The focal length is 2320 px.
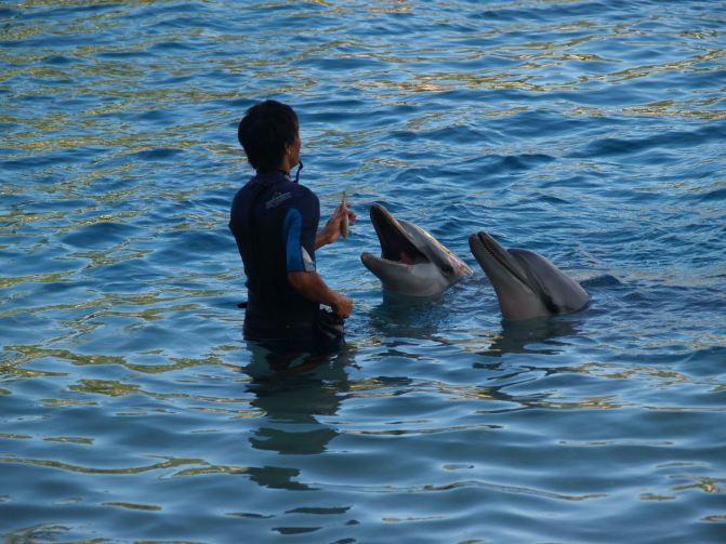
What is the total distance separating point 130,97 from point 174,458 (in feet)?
58.2

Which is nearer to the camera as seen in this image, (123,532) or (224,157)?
(123,532)

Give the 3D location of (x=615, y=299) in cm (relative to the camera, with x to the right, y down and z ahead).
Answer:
(176, 19, 1617)

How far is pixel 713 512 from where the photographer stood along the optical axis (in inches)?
365

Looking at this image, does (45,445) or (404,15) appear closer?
(45,445)

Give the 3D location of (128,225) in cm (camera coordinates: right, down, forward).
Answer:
(-202, -40, 1999)

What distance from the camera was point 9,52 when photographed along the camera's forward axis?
32.1m

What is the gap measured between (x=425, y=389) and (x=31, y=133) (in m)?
13.4

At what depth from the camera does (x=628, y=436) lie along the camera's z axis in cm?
1104

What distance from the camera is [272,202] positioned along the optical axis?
12.4m

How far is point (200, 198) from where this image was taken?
71.2ft

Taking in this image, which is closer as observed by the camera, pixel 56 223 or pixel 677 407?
pixel 677 407

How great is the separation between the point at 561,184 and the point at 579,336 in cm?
798

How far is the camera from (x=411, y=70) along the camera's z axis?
30022mm

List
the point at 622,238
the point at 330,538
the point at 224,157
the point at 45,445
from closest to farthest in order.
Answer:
the point at 330,538 < the point at 45,445 < the point at 622,238 < the point at 224,157

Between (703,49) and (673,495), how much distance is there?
2146cm

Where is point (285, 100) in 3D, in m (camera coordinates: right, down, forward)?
(-0.94, -2.08, 28.08)

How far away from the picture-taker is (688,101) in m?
26.6

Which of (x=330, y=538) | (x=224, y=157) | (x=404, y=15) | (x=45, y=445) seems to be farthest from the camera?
(x=404, y=15)

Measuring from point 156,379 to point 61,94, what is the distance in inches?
616

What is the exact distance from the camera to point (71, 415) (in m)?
12.2

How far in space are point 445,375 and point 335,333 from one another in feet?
2.22

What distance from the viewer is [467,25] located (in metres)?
34.4
